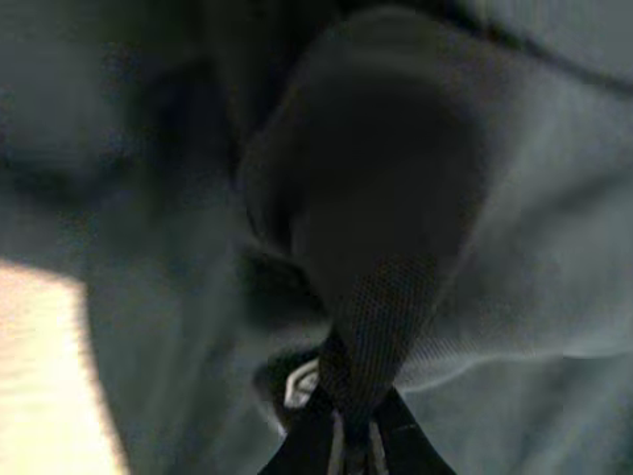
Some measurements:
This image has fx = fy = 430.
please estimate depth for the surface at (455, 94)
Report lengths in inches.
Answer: The camera is separated from the surface at (455, 94) by 5.3 in.
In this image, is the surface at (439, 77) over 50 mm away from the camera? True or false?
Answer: true
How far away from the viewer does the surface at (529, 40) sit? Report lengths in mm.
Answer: The surface at (529, 40) has a depth from the camera of 138 mm.
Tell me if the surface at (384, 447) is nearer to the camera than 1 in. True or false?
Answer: false
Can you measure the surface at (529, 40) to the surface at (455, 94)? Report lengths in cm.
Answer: The 3D distance between the surface at (529, 40) and the surface at (455, 94) comes to 3.4 cm.
